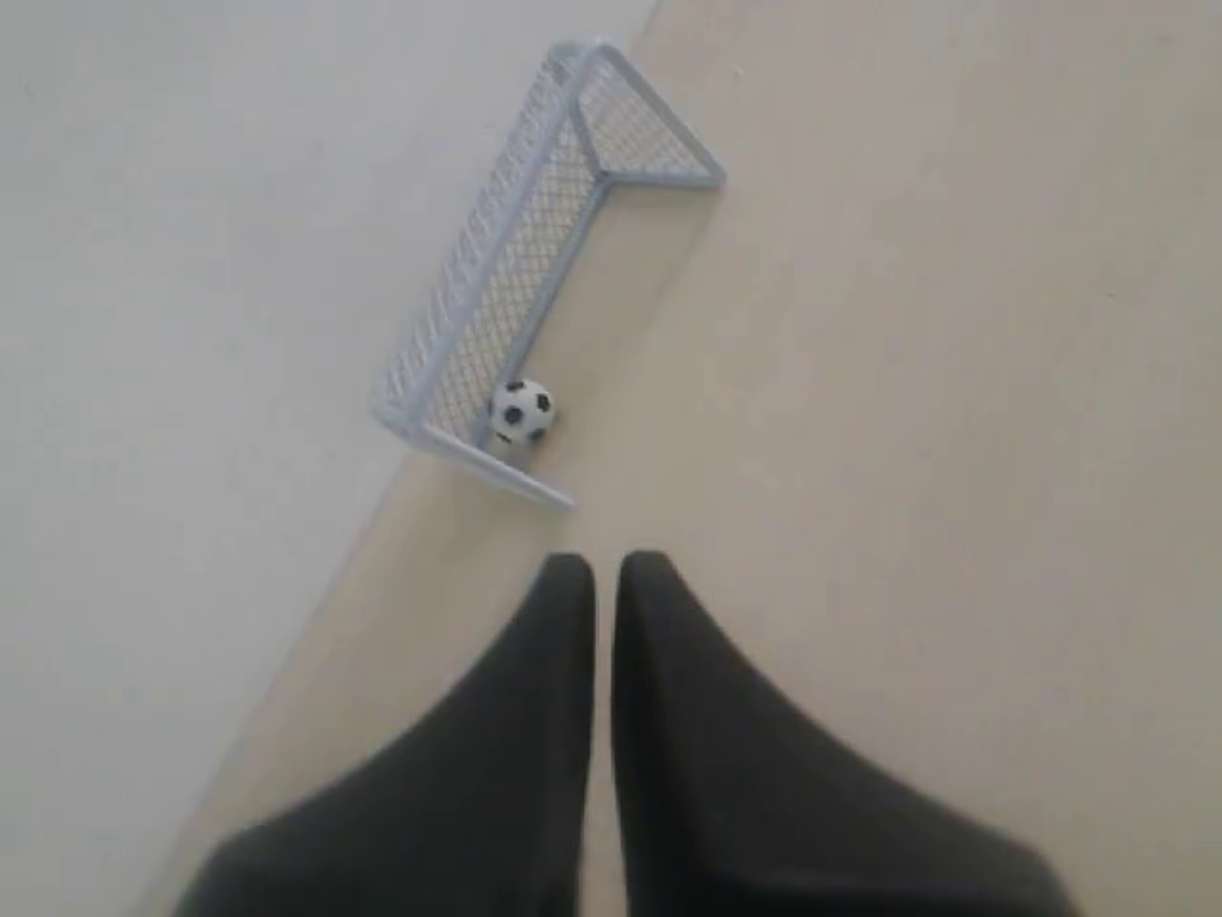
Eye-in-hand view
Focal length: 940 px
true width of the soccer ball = 3 centimeters
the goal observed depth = 52 centimeters
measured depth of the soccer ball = 51 centimeters
